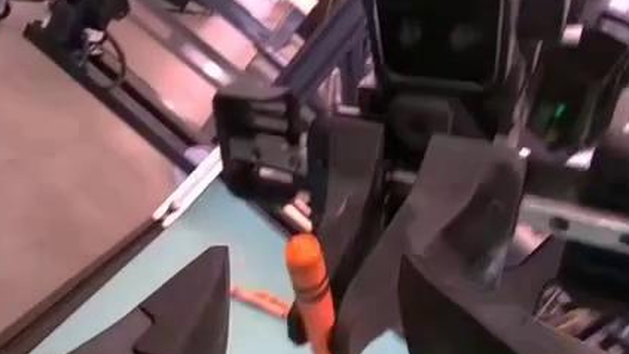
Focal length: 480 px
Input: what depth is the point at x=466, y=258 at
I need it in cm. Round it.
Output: 16
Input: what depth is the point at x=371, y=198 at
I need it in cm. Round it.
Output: 17
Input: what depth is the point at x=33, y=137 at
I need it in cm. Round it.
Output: 155
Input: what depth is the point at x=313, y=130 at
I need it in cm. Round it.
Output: 18
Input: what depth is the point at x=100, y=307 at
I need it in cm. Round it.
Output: 32
